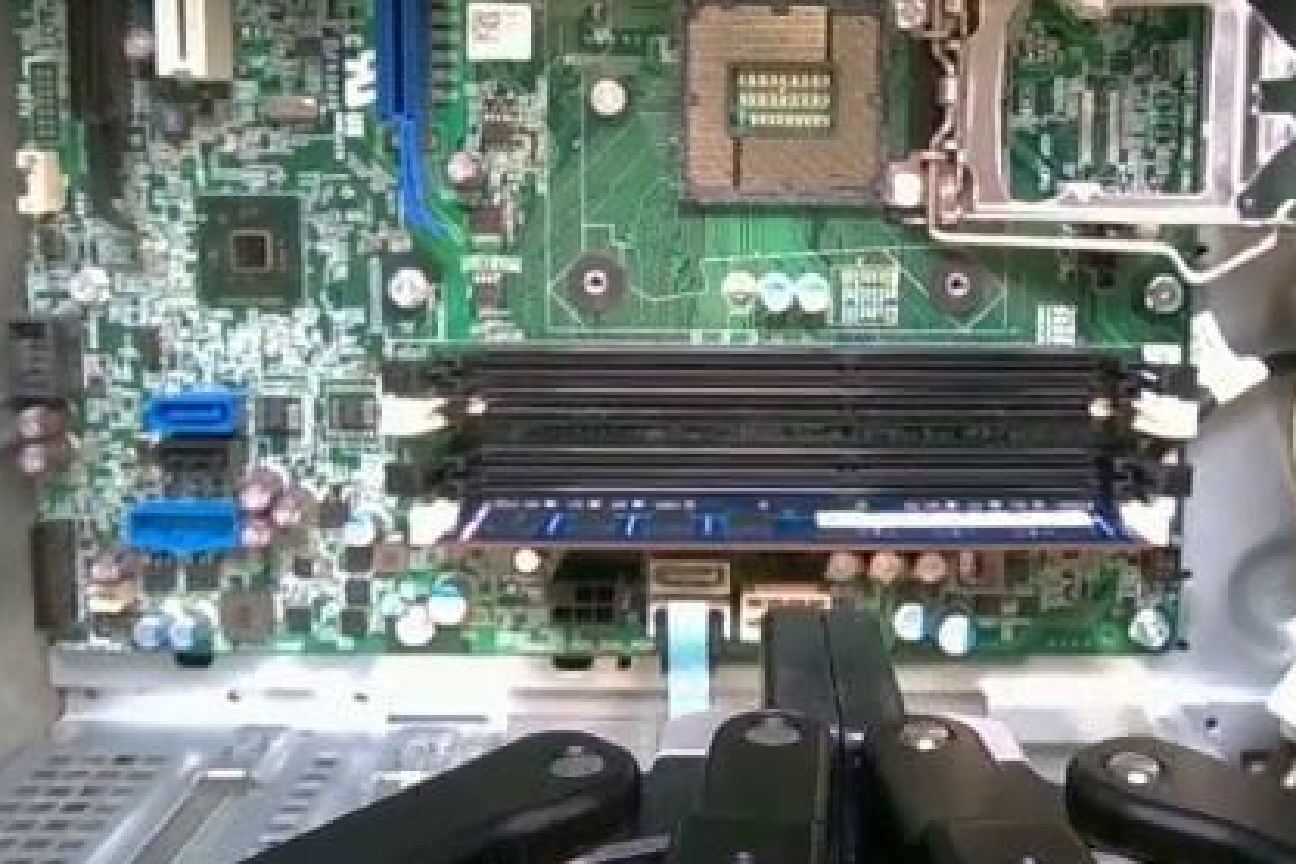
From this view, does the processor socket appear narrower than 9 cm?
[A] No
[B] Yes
B
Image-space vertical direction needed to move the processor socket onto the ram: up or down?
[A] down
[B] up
A
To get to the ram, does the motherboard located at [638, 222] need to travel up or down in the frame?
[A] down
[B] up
A
